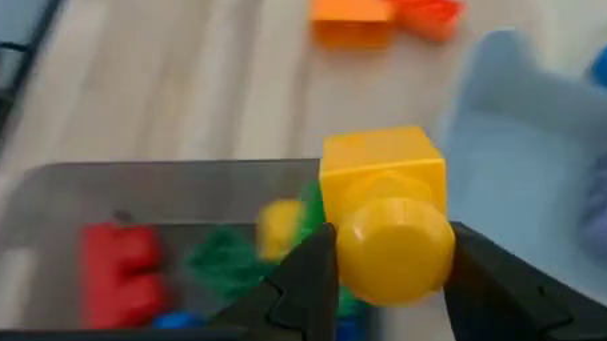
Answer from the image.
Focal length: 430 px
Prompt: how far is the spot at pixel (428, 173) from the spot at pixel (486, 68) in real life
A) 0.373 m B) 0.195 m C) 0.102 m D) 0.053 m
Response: B

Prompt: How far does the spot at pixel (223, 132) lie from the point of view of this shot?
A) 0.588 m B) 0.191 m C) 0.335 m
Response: C

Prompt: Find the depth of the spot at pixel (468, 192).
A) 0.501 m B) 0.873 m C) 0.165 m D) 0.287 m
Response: D

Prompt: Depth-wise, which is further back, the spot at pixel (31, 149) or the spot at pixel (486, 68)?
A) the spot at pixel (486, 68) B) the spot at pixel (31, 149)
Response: B

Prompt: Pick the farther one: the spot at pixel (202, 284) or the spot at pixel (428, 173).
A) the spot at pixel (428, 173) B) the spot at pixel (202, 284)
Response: B

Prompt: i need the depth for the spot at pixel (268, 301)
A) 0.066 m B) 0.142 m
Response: A

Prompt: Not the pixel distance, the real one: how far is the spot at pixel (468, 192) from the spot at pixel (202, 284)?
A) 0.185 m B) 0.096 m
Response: A

